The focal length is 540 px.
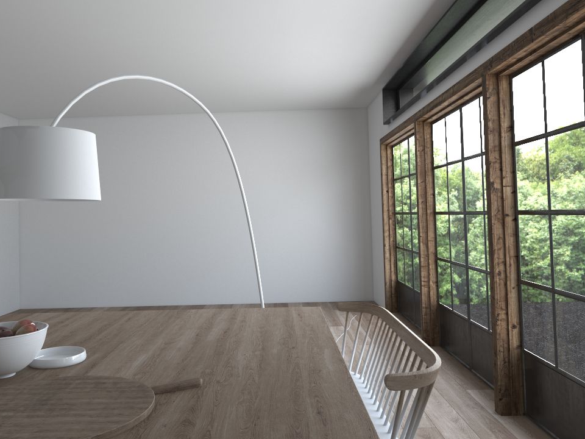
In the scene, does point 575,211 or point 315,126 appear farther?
point 315,126

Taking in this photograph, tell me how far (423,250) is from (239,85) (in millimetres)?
2868

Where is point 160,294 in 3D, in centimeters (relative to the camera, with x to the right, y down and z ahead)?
(-195, 111, 794)

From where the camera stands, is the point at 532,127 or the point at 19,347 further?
the point at 532,127

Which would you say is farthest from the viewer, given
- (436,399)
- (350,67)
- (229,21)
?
(350,67)

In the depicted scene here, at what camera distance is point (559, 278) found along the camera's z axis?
3.01 m

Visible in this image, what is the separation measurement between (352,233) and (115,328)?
221 inches

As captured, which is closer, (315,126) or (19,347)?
(19,347)

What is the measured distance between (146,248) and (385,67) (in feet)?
14.2

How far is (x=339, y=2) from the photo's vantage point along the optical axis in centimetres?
392

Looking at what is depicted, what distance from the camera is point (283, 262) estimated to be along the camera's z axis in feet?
26.2

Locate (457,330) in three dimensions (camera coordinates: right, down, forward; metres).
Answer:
(1.41, 0.95, 4.74)

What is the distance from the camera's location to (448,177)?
4817 mm

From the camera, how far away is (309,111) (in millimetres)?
7968

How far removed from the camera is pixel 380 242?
7.34 m

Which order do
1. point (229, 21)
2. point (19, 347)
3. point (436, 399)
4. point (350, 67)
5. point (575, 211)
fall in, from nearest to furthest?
point (19, 347) < point (575, 211) < point (436, 399) < point (229, 21) < point (350, 67)

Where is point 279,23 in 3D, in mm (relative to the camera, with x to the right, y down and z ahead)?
(-110, -1586, 4293)

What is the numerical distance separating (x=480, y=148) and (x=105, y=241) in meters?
5.74

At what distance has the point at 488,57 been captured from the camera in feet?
11.4

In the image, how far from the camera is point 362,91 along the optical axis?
6880 mm

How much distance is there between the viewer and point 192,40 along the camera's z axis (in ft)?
15.1

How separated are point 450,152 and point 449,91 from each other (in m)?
0.68

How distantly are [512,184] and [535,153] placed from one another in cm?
33
